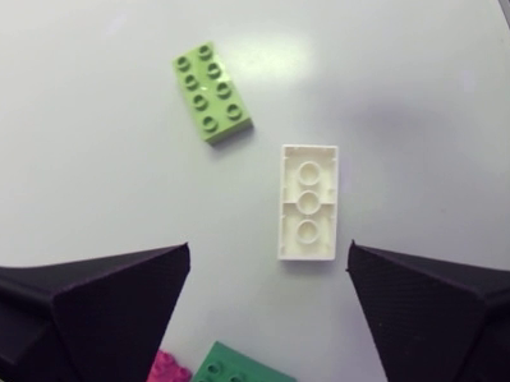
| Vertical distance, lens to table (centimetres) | 18 |
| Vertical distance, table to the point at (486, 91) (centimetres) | 0 |
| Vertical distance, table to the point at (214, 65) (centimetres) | 2 |
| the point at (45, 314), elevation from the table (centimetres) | 14 |
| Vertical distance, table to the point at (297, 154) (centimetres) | 2 |
